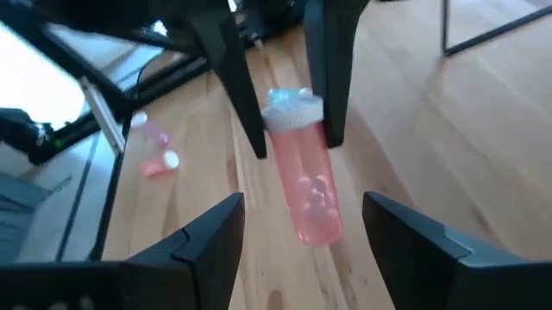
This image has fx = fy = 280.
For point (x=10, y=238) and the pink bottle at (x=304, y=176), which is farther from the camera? Looks like point (x=10, y=238).
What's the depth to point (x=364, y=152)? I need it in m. About 0.306 m from the camera.
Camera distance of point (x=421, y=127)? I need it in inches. Roughly 11.5 in.
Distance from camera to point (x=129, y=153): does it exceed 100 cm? No
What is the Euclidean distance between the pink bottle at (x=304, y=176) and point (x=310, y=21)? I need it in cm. The distance is about 6.4 cm.
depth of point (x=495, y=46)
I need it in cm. I'd estimate 30.9 cm.
